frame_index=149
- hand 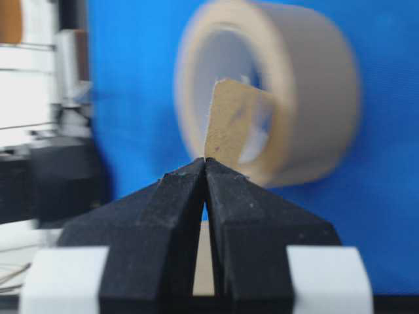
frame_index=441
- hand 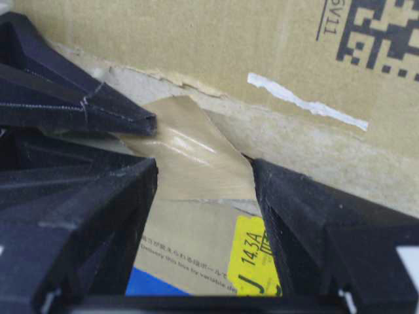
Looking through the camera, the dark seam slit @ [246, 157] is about 16 centimetres away.
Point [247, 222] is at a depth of 17 centimetres.
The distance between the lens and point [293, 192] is 11 centimetres.
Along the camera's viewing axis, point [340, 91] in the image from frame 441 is 13 centimetres out.
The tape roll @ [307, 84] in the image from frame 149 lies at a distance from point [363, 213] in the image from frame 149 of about 7 centimetres.
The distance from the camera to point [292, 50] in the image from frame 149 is 19 centimetres.
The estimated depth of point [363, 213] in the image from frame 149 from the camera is 21 centimetres.
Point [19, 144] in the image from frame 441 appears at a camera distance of 16 centimetres.
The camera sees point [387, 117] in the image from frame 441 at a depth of 13 centimetres.
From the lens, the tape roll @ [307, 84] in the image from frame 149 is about 20 centimetres away.
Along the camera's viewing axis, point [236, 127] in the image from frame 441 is 15 centimetres out.
